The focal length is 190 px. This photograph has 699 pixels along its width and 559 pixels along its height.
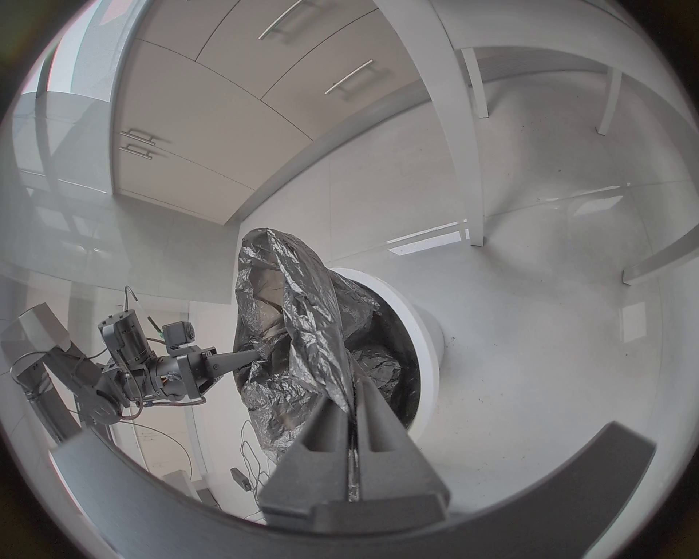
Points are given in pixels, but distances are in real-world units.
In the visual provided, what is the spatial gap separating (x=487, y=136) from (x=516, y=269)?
336mm

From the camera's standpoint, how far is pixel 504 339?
278mm

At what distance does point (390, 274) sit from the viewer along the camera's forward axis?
0.436 meters

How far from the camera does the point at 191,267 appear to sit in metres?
0.805

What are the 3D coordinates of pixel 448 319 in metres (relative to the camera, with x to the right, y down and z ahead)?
(0.196, 0.078, 0.345)

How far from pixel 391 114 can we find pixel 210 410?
214.2 cm

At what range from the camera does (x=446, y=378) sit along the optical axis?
325mm

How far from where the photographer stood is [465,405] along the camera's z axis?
0.291 m

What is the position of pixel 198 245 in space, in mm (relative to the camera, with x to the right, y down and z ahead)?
(-831, -189, 849)

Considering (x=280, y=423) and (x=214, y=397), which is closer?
(x=280, y=423)

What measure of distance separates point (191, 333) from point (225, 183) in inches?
29.57

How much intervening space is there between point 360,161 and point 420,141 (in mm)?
202

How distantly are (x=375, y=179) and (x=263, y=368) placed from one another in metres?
0.531

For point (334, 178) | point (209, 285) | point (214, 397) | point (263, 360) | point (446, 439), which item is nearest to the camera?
point (263, 360)

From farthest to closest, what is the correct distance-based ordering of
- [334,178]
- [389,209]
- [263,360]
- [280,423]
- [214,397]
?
[214,397]
[334,178]
[389,209]
[263,360]
[280,423]

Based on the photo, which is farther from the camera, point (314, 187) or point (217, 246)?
point (217, 246)

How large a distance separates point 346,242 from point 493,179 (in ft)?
1.324

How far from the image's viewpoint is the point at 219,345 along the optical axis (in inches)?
40.65

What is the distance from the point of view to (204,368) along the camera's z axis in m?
0.182

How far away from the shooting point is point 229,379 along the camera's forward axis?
89.6 centimetres

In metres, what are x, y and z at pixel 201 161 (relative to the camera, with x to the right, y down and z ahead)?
(-0.566, -0.452, 0.519)

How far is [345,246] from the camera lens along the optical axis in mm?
532

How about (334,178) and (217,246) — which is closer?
(334,178)
